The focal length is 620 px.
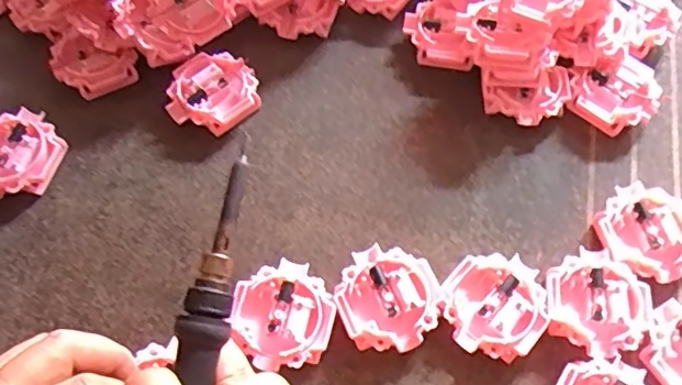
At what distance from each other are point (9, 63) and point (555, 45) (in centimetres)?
34.5

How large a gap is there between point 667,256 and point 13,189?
35.8 cm

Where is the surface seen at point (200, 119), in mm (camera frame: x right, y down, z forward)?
(-83, -43, 367)

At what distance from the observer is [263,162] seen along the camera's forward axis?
14.48 inches

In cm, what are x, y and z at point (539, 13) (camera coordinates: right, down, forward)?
(11.5, -10.3, 35.6)

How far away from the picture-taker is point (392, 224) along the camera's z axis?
347 millimetres

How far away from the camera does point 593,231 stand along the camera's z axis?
13.66 inches

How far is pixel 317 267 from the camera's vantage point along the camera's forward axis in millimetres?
332

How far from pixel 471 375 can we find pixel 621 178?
0.495 ft

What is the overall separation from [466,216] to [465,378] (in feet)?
0.298

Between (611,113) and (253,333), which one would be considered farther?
(611,113)

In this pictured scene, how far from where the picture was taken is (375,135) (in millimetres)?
371

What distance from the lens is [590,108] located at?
1.214ft

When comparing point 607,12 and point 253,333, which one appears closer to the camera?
point 253,333

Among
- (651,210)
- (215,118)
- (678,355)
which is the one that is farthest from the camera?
(215,118)

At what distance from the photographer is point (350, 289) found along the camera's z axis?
31.8 cm

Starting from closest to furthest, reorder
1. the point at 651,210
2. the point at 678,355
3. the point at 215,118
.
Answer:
the point at 678,355
the point at 651,210
the point at 215,118

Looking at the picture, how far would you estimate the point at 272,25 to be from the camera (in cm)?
40.1

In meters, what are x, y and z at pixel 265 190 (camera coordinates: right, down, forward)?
(-0.043, -0.001, 0.354)

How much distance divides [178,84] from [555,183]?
0.231 metres

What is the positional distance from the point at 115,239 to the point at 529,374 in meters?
0.233

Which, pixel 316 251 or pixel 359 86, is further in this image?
pixel 359 86

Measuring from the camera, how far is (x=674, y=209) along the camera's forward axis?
336 millimetres
